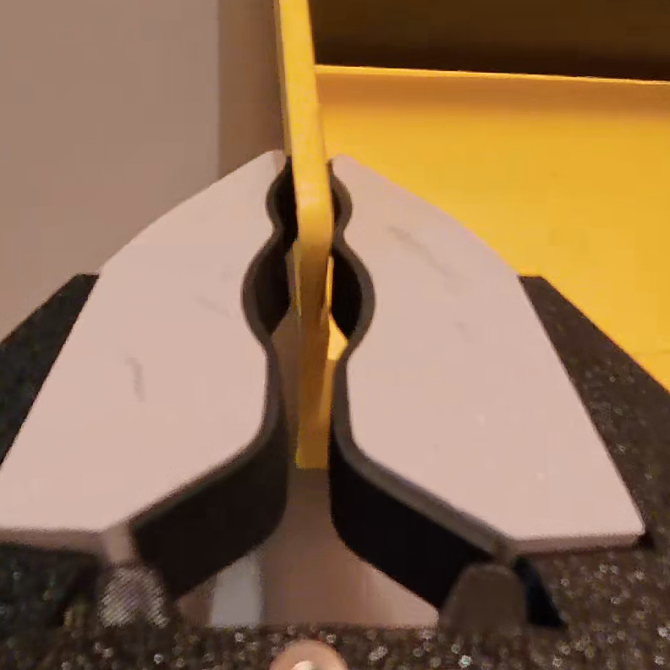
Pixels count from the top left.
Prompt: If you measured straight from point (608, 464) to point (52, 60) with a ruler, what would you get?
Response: approx. 23.2 centimetres

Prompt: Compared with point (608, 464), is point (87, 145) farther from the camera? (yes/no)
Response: yes

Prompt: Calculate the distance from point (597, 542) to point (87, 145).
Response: approx. 20.1 centimetres

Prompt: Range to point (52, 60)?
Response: approx. 22.9 centimetres

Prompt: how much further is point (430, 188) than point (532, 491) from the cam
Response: approx. 15.5 centimetres

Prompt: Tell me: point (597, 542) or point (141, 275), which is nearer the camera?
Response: point (597, 542)

